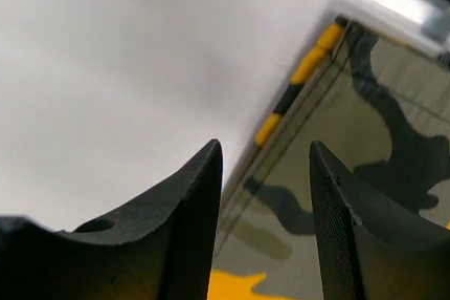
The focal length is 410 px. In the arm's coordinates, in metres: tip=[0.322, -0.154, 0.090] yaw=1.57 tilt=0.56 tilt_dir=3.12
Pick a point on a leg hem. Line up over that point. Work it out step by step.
Leg hem: at (296, 87)
Spot straight below the gripper: (264, 84)
Gap right in the picture ≈ 0.017 m
Gap up in the picture ≈ 0.003 m
Picture right, in the arm's axes = (cos(yaw), sin(yaw)) = (cos(1.57), sin(1.57)) = (0.001, 1.000)
Picture up, in the arm's axes = (-sin(yaw), cos(yaw)) = (-1.000, 0.001)
Move = gap right × picture right + gap up × picture up = 0.017 × (0.001, 1.000) + 0.003 × (-1.000, 0.001) = (-0.003, 0.017) m
Target = tip + move = (0.322, -0.154) + (-0.003, 0.017) = (0.319, -0.137) m
Distance to move = √((-0.003)² + 0.017²) = 0.017 m
Lined up to begin with (within 0.02 m)? 0.017 < 0.02, so yes
